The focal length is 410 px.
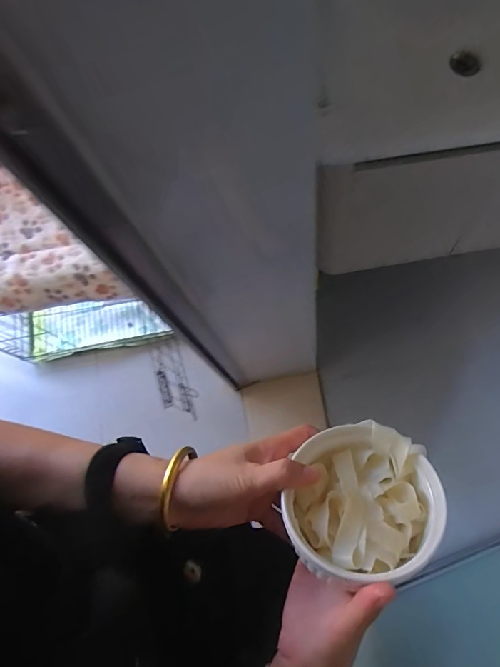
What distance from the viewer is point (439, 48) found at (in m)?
0.78

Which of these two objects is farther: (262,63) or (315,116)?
(315,116)

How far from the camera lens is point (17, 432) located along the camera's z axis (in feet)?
1.21

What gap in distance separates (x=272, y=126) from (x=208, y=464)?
480 millimetres

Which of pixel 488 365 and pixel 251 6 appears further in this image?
pixel 488 365

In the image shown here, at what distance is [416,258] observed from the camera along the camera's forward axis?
36.76 inches

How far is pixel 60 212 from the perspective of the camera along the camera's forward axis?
0.46 meters

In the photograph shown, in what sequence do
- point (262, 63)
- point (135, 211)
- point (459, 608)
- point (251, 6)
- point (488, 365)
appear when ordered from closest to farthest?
point (251, 6)
point (262, 63)
point (135, 211)
point (459, 608)
point (488, 365)

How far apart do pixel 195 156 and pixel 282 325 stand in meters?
0.42

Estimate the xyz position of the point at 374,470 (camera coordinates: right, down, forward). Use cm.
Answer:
(10.4, 11.3, 31.4)

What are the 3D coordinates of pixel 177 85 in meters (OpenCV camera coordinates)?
(-0.067, -0.263, 0.496)

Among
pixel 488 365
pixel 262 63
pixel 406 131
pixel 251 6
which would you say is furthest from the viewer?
pixel 488 365

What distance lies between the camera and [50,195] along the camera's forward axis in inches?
17.37

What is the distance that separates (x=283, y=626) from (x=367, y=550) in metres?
0.10

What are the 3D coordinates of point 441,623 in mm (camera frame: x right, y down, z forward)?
(422, 641, 789)

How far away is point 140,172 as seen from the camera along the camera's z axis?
63.5cm

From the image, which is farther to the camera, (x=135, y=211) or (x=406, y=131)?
(x=135, y=211)

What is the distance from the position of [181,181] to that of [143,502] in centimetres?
49.4

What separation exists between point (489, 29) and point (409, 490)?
89.3cm

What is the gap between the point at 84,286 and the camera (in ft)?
3.23

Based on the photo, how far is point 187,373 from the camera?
4.229ft

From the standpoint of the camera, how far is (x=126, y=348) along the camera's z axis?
57.73 inches

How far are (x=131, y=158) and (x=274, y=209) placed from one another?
24.3cm
